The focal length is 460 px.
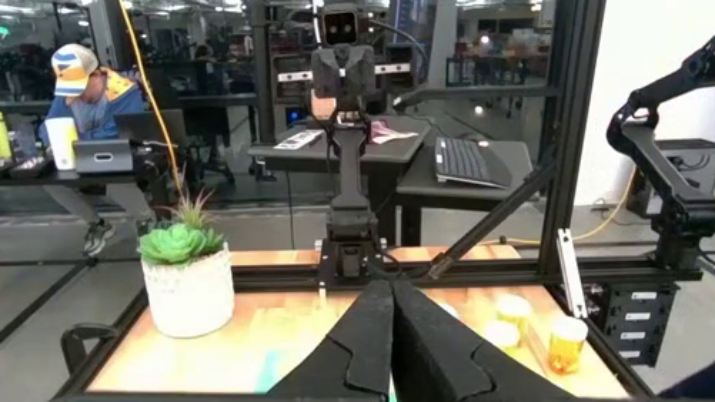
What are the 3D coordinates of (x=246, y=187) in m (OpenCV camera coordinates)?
(-0.842, -0.100, 3.486)

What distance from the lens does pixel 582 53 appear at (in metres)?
0.697

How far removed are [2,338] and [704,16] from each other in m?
4.154

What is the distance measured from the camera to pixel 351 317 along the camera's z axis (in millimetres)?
83

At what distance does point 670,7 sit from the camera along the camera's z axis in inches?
112.19

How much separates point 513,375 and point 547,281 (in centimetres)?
85.8

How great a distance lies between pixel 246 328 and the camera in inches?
28.83

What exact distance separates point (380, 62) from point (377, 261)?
389 mm

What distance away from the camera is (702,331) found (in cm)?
207.5

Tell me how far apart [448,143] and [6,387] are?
1.876 metres

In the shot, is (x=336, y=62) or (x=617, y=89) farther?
(x=617, y=89)

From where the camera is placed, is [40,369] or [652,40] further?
[652,40]

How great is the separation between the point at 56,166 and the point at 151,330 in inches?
62.05

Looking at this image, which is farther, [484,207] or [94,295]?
[94,295]

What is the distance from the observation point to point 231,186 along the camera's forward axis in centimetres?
347.6

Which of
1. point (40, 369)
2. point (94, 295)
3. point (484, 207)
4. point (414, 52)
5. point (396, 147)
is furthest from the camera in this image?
point (94, 295)

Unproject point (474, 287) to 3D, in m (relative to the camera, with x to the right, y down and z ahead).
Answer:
(0.215, 0.160, 0.849)

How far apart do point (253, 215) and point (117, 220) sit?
0.889 metres

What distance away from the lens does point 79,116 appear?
196.8 centimetres

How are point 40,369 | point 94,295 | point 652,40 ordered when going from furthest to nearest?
point 652,40 → point 94,295 → point 40,369

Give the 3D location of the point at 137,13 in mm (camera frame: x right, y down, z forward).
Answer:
(-1478, -1259, 3123)

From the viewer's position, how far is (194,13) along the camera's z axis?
3128 mm

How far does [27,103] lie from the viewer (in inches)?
115.44
